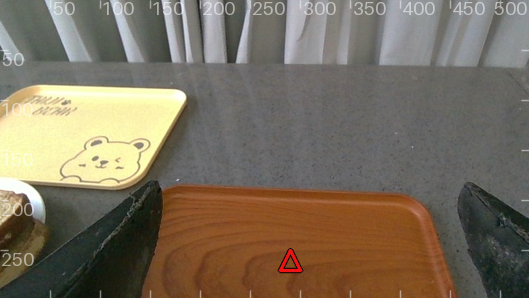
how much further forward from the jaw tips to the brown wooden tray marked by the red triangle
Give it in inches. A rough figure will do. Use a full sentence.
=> Depth-wise, along the approach, the brown wooden tray marked by the red triangle lies in front of the fingers by 6 inches.
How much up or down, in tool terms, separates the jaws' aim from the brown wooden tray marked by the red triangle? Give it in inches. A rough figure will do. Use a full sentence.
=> The vertical component of the brown wooden tray marked by the red triangle's offset from the gripper axis, in the wrist image, is 9 inches down.
